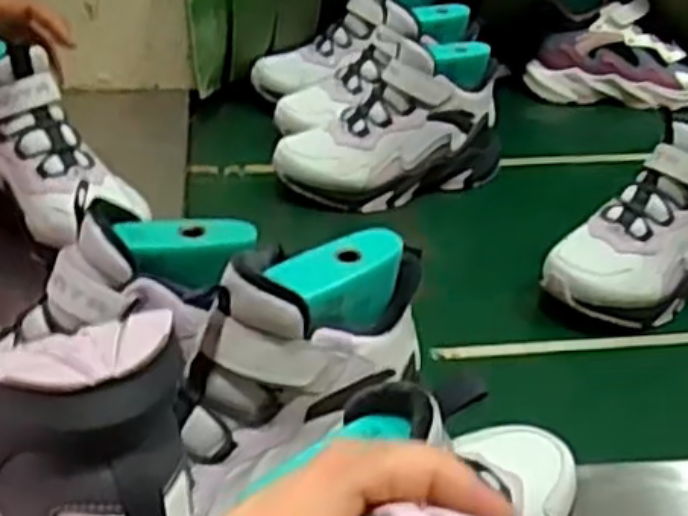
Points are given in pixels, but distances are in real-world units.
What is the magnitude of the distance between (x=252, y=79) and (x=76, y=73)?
195 millimetres

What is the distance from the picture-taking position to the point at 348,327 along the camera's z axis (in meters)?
0.48

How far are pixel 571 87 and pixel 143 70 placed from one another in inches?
20.40

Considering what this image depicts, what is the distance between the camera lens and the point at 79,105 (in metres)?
1.06

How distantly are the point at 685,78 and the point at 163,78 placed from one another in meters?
0.63

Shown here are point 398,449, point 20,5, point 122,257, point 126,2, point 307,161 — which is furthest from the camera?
point 126,2

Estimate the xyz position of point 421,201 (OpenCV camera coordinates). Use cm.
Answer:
(7.9, -5.8, 94.0)

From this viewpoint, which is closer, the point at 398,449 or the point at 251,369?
the point at 398,449

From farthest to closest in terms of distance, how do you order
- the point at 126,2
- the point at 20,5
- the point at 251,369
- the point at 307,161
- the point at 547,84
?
the point at 547,84 > the point at 126,2 > the point at 307,161 > the point at 20,5 > the point at 251,369

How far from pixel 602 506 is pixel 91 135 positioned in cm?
70.8

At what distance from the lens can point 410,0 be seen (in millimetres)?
1030

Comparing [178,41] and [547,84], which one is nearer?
[178,41]

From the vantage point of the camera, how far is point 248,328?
17.54 inches

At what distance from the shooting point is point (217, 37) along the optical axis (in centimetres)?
101.6

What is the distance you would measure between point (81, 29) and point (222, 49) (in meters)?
0.15

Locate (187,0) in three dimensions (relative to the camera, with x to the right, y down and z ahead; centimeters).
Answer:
(-16.6, -27.3, 98.4)

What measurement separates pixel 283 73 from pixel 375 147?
0.23 metres

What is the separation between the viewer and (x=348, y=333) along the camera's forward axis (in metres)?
0.48

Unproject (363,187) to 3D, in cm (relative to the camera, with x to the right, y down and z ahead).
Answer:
(1.9, -6.9, 90.3)

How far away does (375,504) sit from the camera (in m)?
0.22

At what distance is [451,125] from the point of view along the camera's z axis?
917 millimetres

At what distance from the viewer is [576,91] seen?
45.18 inches
